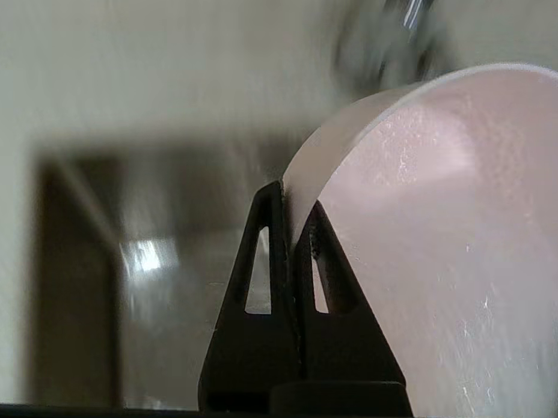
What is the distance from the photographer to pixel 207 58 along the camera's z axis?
345 mm

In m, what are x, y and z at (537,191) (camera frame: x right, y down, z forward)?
(0.103, -0.007, 0.166)

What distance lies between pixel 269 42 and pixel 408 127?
245 millimetres

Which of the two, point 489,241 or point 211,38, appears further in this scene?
point 211,38

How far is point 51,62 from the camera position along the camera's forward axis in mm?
310

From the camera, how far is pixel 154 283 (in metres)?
0.46

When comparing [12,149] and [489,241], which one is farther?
[12,149]

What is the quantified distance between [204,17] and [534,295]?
1.085 ft

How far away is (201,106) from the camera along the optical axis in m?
0.33

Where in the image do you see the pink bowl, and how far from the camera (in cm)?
(467, 221), 17.7 cm

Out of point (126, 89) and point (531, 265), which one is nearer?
point (531, 265)

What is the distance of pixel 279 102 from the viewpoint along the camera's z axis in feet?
1.13

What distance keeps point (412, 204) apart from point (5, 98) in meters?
0.31

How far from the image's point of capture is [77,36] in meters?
0.32

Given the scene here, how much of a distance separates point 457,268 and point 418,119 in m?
0.07

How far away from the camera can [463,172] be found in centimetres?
17.4

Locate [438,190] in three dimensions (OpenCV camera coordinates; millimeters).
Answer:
(69, -8, 176)

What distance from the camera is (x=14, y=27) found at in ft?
1.01
